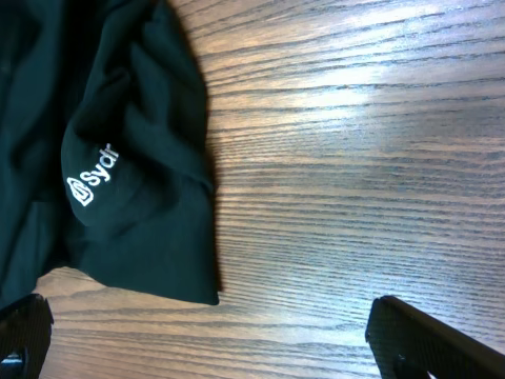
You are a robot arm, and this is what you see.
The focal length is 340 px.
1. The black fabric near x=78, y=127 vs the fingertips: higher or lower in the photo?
higher
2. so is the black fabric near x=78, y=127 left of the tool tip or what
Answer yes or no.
yes
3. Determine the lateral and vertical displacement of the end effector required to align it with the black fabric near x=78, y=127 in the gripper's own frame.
left: 74 millimetres and up: 23 millimetres
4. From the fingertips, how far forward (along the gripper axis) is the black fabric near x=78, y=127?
114 millimetres
